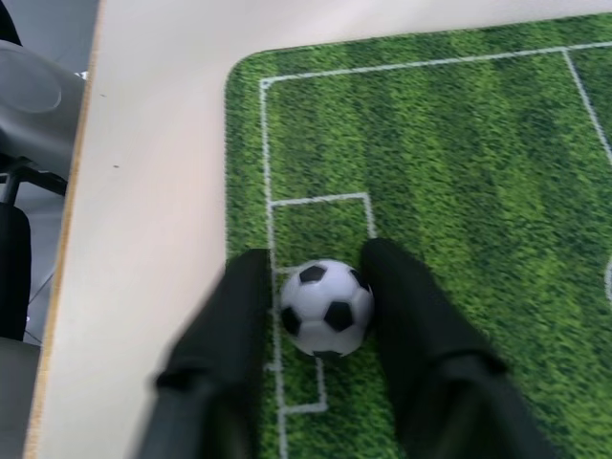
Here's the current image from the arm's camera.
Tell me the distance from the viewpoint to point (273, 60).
0.138 m
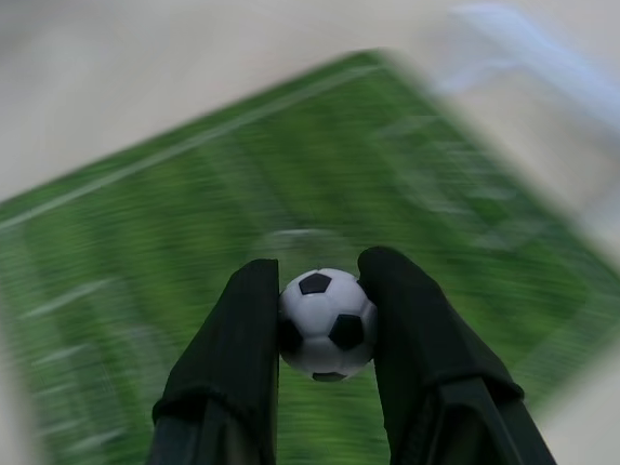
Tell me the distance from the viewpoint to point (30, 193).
0.206 m
